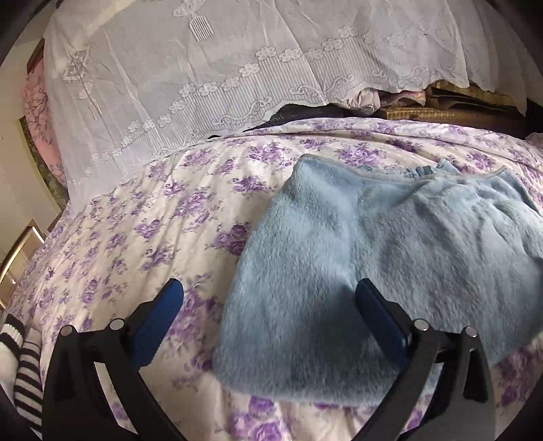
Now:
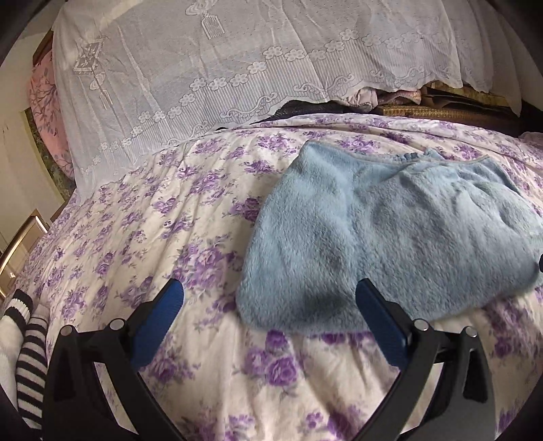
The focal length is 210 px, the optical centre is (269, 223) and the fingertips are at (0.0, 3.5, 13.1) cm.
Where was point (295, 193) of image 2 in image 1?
[285, 229]
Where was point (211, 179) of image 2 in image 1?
[196, 199]
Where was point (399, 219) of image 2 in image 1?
[414, 265]
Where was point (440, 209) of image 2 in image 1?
[464, 251]
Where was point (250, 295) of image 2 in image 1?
[231, 354]
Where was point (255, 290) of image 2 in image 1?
[235, 348]
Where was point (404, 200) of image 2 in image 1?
[421, 236]
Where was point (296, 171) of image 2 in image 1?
[288, 197]
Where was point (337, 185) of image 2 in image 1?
[338, 215]
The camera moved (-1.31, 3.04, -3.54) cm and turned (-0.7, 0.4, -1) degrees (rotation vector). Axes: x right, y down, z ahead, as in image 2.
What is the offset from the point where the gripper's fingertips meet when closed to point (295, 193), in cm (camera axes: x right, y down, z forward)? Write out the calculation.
In image 1: (285, 229)
Lens distortion: small
Corrected for the turn = (285, 229) rotated by (0.7, -0.4, 1) degrees = (283, 227)
Parallax in y = 227 − 193 = 34 px
Pixels from centre = 227 − 223 = 4 px
Depth = (focal length × move down − pixels from centre × move ahead) / parallax = (210 × 3.04 − 4 × (-3.54)) / 34 = (638.4 − (-14.16)) / 34 = 652.56 / 34 = 19.2 cm
Right of the camera = (x − centre x) × depth / focal length = (295 − 269) × 19.2 / 210 = 2.4 cm
Down from the camera = (y − centre y) × depth / focal length = (193 − 223) × 19.2 / 210 = -2.7 cm
From the fingertips = (right, down, depth) − fingertips = (2.4, -2.7, 19.2) − (0.0, 3.5, 13.1) = (2.4, -6.2, 6.1) cm
Between the fingers? no
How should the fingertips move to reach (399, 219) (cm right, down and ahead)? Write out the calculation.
In image 1: (414, 265)
Lens distortion: too large to triangulate
Estimated depth ≈ 15.1 cm
Right of the camera ≈ 10.9 cm
Down from the camera ≈ -0.3 cm
From the fingertips = (right, down, depth) − fingertips = (10.9, -0.3, 15.1) − (0.0, 3.5, 13.1) = (10.9, -3.8, 2.0) cm
Between the fingers? no
